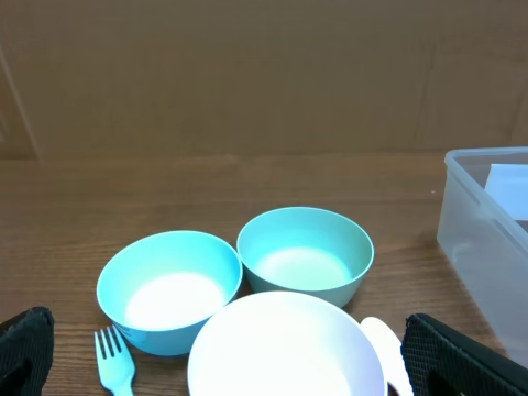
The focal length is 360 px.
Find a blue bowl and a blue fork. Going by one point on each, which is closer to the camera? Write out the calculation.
Blue bowl: at (169, 279), depth ≈ 34.7 cm
Blue fork: at (116, 364), depth ≈ 26.9 cm
Depths: 26.9 < 34.7
Closer: blue fork
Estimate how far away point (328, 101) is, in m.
0.561
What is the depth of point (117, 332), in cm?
29.6
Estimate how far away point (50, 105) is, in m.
0.607
